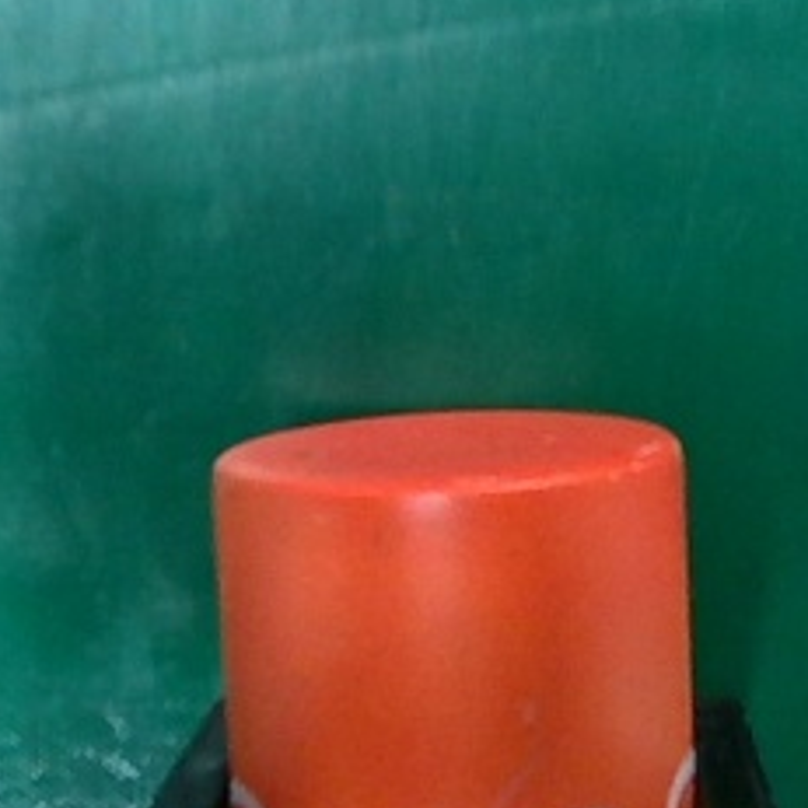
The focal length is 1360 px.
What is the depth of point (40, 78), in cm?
14.7
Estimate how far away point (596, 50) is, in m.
0.153
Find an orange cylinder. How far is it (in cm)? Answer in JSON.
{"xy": [459, 582], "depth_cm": 11.6}
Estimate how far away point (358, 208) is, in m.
0.152
